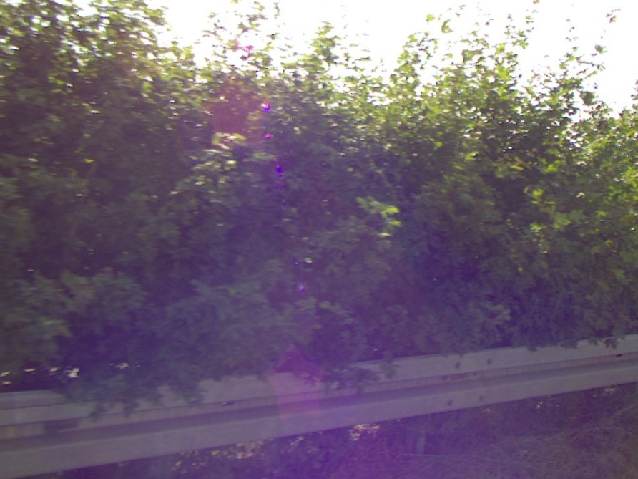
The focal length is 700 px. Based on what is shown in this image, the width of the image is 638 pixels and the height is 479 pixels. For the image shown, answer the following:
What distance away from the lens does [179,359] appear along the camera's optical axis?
2.57m

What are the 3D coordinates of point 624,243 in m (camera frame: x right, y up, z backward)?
(1.76, -0.02, -4.15)

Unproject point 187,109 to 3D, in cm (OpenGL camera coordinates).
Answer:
(-56, 53, -296)

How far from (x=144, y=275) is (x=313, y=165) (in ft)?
2.76

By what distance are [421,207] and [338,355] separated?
72 centimetres

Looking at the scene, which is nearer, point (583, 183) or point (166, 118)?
point (166, 118)

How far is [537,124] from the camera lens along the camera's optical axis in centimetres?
408

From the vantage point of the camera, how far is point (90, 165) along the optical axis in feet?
9.53

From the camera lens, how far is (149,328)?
8.34 feet

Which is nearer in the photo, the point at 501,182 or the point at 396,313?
the point at 396,313

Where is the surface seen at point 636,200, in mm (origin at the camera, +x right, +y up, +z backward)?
(1775, 211, -4022)

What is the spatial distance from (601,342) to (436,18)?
191cm

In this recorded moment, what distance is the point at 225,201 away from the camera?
263cm

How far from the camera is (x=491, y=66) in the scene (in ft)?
12.7

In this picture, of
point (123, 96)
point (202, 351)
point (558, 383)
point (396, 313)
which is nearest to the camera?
point (202, 351)

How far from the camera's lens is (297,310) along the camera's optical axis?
2712mm

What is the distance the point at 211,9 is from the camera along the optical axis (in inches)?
124

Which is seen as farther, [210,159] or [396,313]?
[396,313]

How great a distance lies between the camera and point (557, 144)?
4017mm

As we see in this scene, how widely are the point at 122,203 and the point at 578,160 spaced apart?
2.78 metres

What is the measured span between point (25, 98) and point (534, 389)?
301cm

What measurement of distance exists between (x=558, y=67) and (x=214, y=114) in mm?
2249

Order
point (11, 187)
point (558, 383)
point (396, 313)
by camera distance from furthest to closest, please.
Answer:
point (558, 383) → point (396, 313) → point (11, 187)
